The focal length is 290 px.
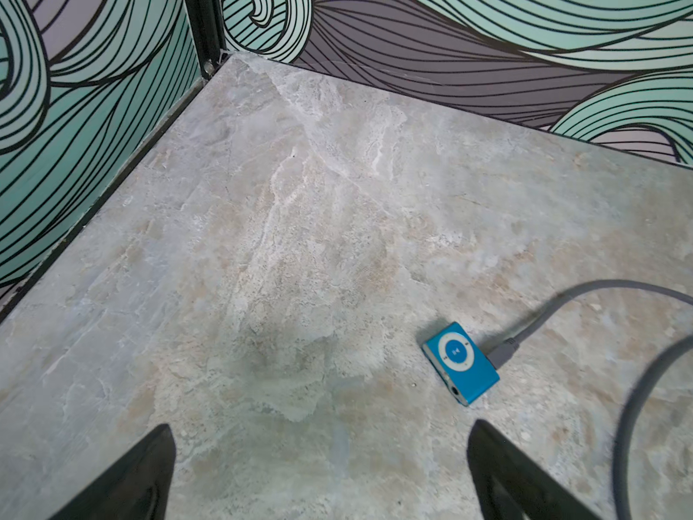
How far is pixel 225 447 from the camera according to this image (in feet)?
0.503

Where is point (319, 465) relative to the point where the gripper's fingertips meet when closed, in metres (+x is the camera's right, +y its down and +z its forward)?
(-0.007, 0.054, 0.064)

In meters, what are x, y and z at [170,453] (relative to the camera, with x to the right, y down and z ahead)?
(-0.055, 0.056, 0.085)

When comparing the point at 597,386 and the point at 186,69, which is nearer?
the point at 597,386

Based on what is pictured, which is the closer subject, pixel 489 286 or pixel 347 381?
pixel 347 381

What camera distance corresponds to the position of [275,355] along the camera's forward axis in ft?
0.603

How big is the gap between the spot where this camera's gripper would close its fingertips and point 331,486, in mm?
86

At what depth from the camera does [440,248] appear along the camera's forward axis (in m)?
0.252

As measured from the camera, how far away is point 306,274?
220mm

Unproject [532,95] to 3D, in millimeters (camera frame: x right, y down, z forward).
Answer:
(221, -185, 375)

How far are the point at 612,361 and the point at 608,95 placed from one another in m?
0.303

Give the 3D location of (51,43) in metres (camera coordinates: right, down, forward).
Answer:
(-0.215, -0.148, 0.196)

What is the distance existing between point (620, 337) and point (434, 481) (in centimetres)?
18.0

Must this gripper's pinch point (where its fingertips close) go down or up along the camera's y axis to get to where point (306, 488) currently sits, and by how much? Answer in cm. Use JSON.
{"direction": "down", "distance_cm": 6.2}

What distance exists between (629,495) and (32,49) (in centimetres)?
46.1

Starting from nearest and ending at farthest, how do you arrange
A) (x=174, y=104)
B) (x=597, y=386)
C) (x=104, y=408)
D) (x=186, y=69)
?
(x=104, y=408), (x=597, y=386), (x=174, y=104), (x=186, y=69)

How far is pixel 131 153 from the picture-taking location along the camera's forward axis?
0.278 metres

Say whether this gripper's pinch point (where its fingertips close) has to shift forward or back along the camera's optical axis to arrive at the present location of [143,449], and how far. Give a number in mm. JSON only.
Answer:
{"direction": "back", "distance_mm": 20}

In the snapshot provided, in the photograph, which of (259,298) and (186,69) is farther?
(186,69)

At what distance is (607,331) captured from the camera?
0.773ft

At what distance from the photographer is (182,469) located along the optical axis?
14.5 centimetres

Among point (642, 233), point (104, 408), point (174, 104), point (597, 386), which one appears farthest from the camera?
point (174, 104)

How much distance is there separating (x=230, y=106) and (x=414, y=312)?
27.9 centimetres

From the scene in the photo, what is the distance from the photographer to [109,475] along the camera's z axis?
0.065 metres

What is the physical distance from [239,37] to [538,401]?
18.60 inches

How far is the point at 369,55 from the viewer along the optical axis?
1.193 feet

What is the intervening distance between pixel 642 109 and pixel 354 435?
1.536 feet
